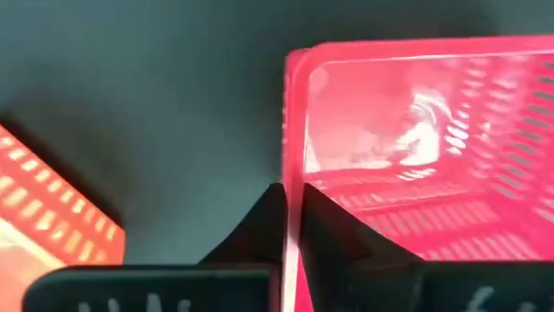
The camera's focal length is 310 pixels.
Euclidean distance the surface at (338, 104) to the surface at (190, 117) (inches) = 2.9
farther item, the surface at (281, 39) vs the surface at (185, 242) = surface at (185, 242)
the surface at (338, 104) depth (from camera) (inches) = 6.4
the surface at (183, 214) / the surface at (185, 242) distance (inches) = 0.7
